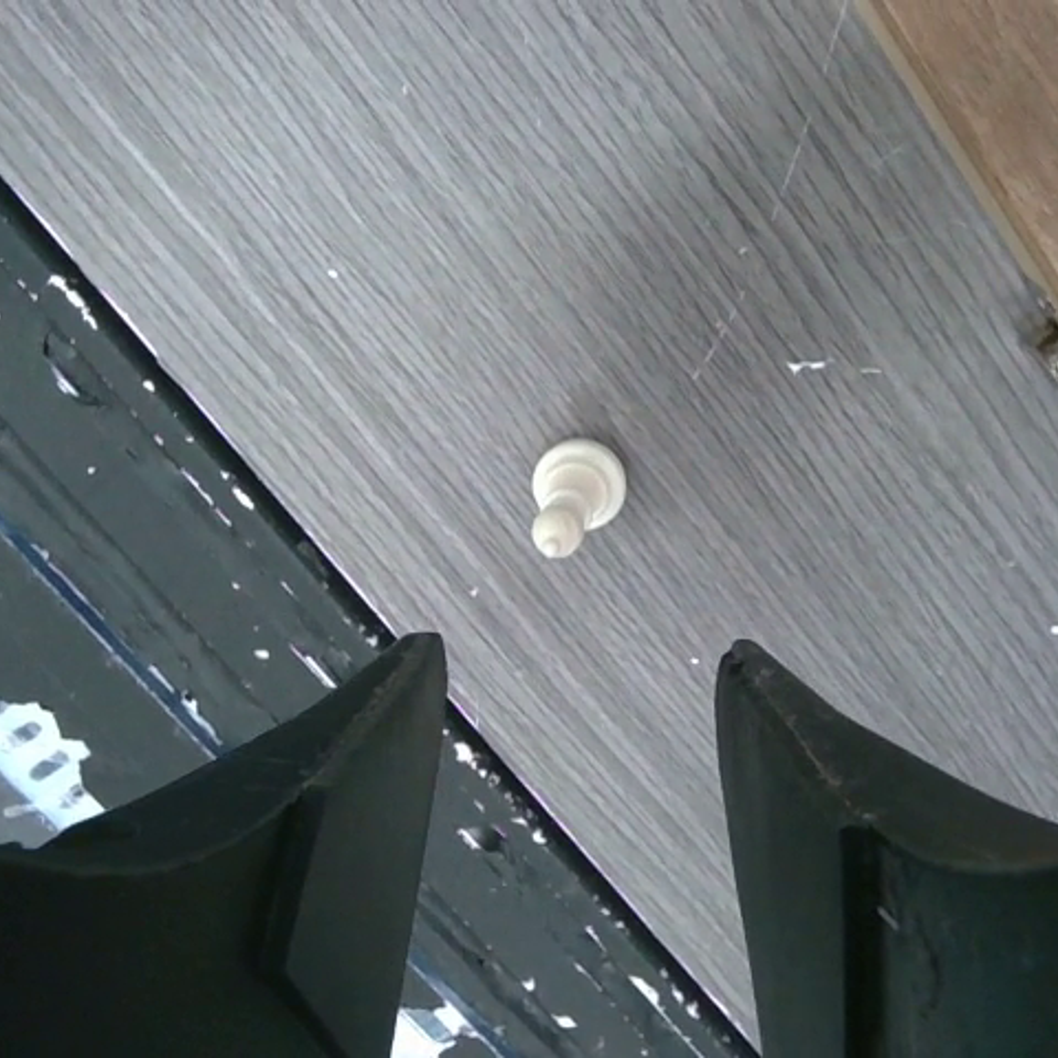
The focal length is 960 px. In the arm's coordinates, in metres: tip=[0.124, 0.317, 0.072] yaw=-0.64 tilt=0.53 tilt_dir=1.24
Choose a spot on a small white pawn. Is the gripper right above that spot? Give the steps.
Small white pawn: pixel (580, 483)
Where the gripper would land: (628, 519)
Error right in the image ≈ -0.008 m
Error up in the image ≈ 0.011 m
Image right, in the arm's axes = (cos(yaw), sin(yaw)) = (cos(-0.64), sin(-0.64)) = (0.802, -0.597)
Image up, in the arm's axes = (-sin(yaw), cos(yaw)) = (0.597, 0.802)
Move = error right × image right + error up × image up = -0.008 × (0.802, -0.597) + 0.011 × (0.597, 0.802) = (0.000, 0.014) m
Target = tip + move = (0.124, 0.317) + (0.000, 0.014) = (0.124, 0.331) m
Length of the move = √(0.000² + 0.014²) = 0.014 m
Lined up (within 0.02 m)? 0.014 < 0.02, so yes
